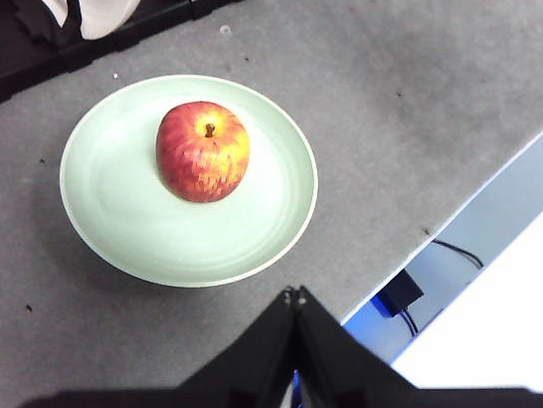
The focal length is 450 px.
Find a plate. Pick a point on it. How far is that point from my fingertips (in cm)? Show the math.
Where the fingertips would meet: pixel (294, 301), depth ≈ 13.3 cm
Plate: pixel (129, 211), depth ≈ 35.9 cm
Ahead = object depth − fingertip depth = 35.9 − 13.3 = 22.6 cm
Right of the fingertips ≈ -13.1 cm
Down from the fingertips ≈ -2.6 cm
Distance = √(ahead² + right² + down²) = √(22.6² + (-13.1)² + (-2.6)²) = 26.3 cm
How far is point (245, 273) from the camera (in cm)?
33.2
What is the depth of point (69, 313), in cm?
32.0
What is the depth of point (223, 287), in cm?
35.0
